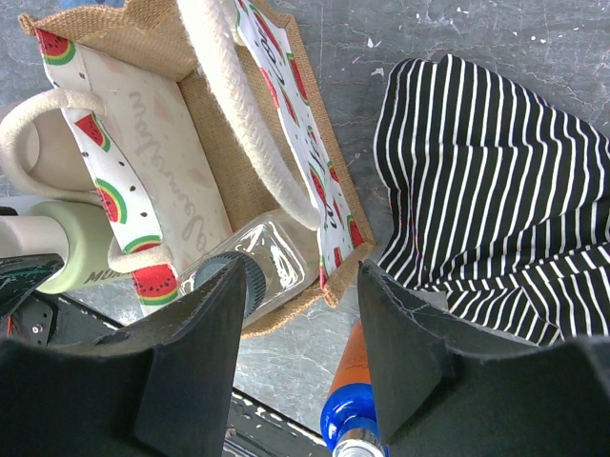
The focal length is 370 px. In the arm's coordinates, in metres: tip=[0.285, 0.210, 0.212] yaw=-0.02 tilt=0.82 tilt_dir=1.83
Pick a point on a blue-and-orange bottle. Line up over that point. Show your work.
Blue-and-orange bottle: at (348, 421)
Spot straight below the gripper: (331, 248)
Error right in the picture ≈ 0.010 m
Error up in the picture ≈ -0.107 m
Picture right, in the arm's axes = (cos(yaw), sin(yaw)) = (cos(-0.02), sin(-0.02)) = (1.000, -0.020)
Picture up, in the arm's axes = (-sin(yaw), cos(yaw)) = (0.020, 1.000)
Move = error right × picture right + error up × picture up = 0.010 × (1.000, -0.020) + (-0.107) × (0.020, 1.000) = (0.008, -0.107) m
New position = tip + move = (0.285, 0.210) + (0.008, -0.107) = (0.293, 0.103) m
Distance to move = √(0.008² + (-0.107)²) = 0.107 m
Lined up before moving (within 0.02 m)? 0.107 ≥ 0.02, so no
